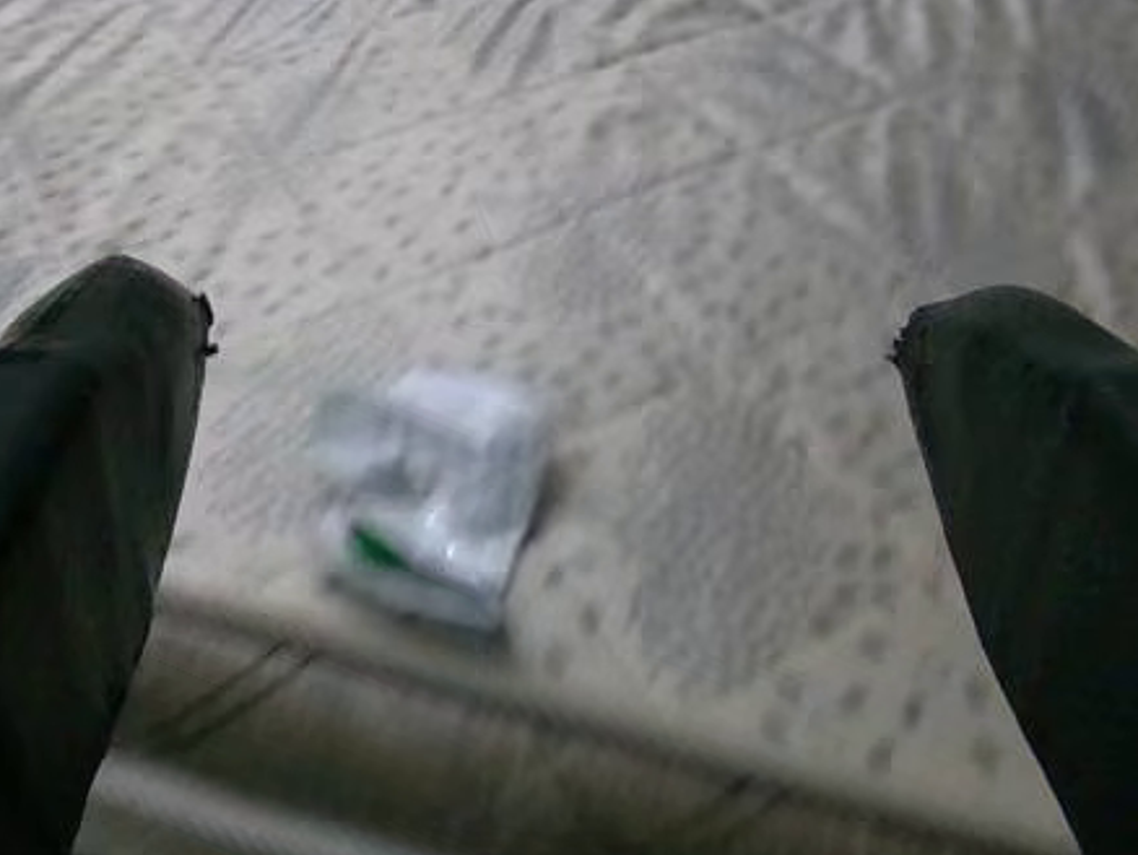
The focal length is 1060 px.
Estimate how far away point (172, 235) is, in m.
0.45
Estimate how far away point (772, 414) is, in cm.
37.2
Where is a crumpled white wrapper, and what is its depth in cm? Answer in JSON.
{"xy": [432, 492], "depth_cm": 32.0}
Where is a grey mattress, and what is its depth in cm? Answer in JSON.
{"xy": [739, 154], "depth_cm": 48.1}
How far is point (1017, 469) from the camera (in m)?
0.08
